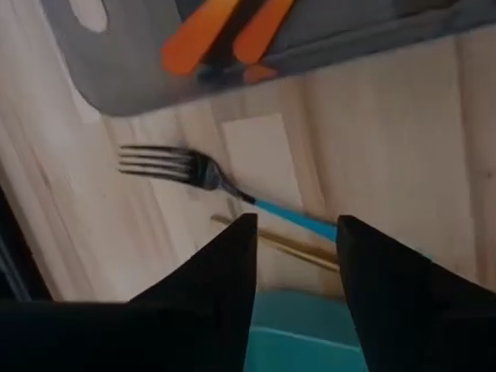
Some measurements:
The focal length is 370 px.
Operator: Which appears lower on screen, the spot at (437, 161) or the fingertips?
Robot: In the picture, the fingertips appear lower than the spot at (437, 161).
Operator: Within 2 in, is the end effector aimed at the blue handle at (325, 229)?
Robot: No.
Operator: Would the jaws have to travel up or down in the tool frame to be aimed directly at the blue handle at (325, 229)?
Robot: For pointing at the blue handle at (325, 229), the required vertical shift in the gripper's frame is down.
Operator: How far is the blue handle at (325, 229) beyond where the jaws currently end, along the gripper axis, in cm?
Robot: About 11.0 cm, forward only.
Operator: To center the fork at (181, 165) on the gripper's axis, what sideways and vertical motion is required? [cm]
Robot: In the end effector's frame, pointing the fingers straight at the fork at (181, 165) calls for a shift of 7.2 cm to the left and 2.9 cm down.
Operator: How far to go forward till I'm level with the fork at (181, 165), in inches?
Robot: I'd say 5.8 in.
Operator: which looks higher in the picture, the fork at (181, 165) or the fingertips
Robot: In the picture, the fork at (181, 165) appears higher than the fingertips.
